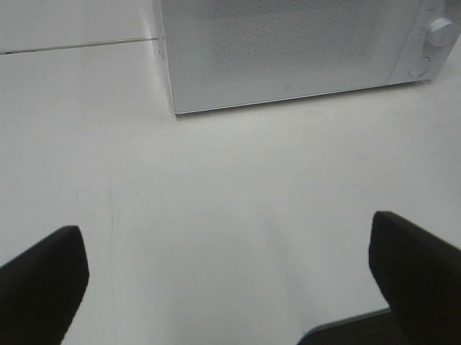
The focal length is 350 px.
Input: Along the line the hand is pointing, how far ahead of the fingertips does the microwave @ column 288, row 49 lie (centimetres)?
Output: 41.2
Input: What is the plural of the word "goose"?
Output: The plural of "goose" is "geese".
Input: For the microwave @ column 288, row 49, what's the left/right correction for the gripper (centimetres)? Positive means right.
Output: +8.8
Input: Determine, in the wrist camera frame, whether the TCP must shift up or down to point straight at the microwave @ column 288, row 49.
Output: up
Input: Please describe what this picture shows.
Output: A mostly bare white surface is seen between two dark gripper fingers, with the lower front of a grey appliance with round knobs at the top.
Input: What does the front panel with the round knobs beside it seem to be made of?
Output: It seems to be made of metal or smooth plastic.
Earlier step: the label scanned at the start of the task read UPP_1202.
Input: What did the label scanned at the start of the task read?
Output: UPP_1202
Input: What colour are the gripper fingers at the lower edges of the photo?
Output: Black
